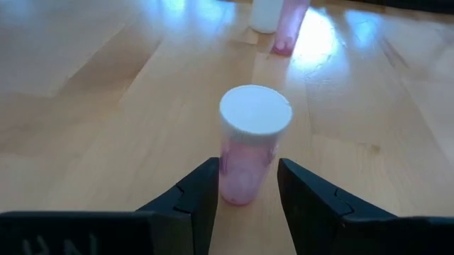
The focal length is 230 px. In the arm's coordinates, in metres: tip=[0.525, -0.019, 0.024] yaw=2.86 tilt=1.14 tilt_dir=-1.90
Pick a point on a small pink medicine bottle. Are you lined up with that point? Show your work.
Small pink medicine bottle: at (254, 108)
Spot straight below the gripper: (250, 169)
Offset right in the image ≈ -0.004 m
Offset up in the image ≈ 0.002 m
Image right, in the arm's axes = (cos(yaw), sin(yaw)) = (cos(2.86), sin(2.86)) = (-0.961, 0.278)
Image up, in the arm's axes = (-sin(yaw), cos(yaw)) = (-0.278, -0.961)
Move = offset right × image right + offset up × image up = -0.004 × (-0.961, 0.278) + 0.002 × (-0.278, -0.961) = (0.003, -0.003) m
New position = tip + move = (0.525, -0.019) + (0.003, -0.003) = (0.528, -0.022) m
Length of the move = √(0.003² + (-0.003)²) = 0.004 m
Lined up (within 0.02 m)? 0.004 < 0.02, so yes
